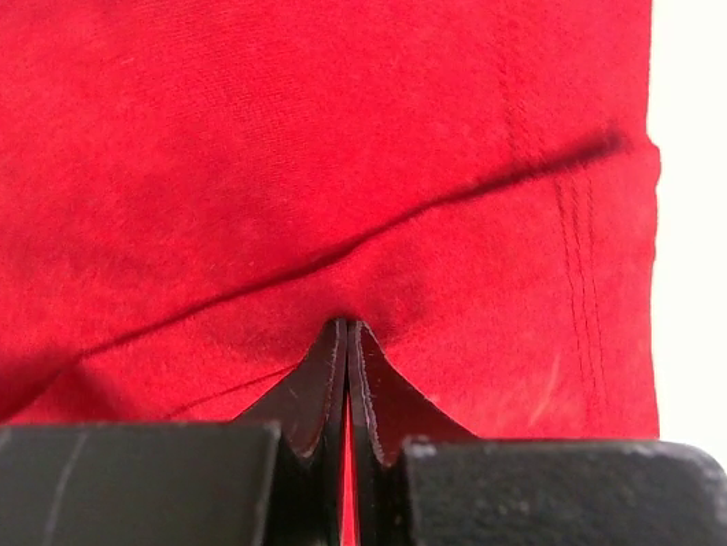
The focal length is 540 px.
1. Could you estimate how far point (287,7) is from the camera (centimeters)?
10.7 centimeters
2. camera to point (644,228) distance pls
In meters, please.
0.155 meters
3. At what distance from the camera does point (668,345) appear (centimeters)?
19.2 centimeters
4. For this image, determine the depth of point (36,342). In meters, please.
0.135 meters
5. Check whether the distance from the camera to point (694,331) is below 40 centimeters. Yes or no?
yes
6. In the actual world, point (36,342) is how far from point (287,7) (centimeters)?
10.2 centimeters
